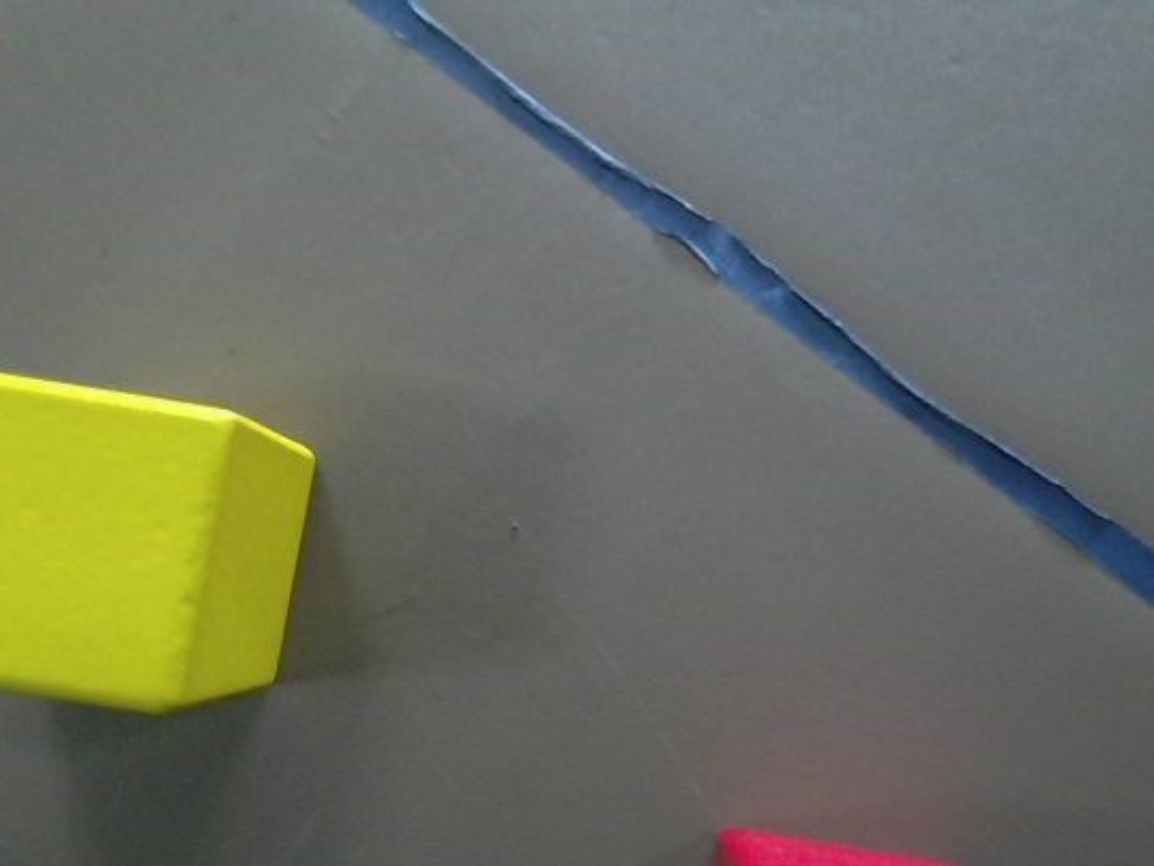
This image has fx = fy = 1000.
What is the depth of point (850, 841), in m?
0.20
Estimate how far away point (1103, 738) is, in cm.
20.8
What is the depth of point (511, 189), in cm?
21.5
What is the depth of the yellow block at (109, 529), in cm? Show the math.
Actual size ≈ 4.9 cm
Opposite edges: (82, 699), (131, 394)
Size in the image = sqrt((131 - 82)^2 + (699 - 394)^2) = 309 px
Distance from the camera = focal length * actual size / size in the image = 1000 * 4.9 / 309 = 15.9 cm
